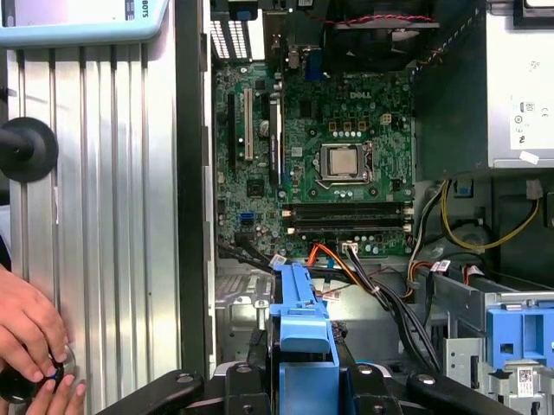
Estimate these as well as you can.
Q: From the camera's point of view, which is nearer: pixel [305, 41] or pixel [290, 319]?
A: pixel [290, 319]
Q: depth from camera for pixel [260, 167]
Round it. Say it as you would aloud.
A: forty-two centimetres
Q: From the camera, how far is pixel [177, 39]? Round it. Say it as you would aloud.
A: twenty-seven centimetres
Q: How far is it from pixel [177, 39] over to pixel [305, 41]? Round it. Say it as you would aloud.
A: sixteen centimetres
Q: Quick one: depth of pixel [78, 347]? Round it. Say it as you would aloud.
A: forty-five centimetres
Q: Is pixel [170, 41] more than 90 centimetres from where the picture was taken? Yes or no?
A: no
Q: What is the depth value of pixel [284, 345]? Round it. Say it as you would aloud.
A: twelve centimetres
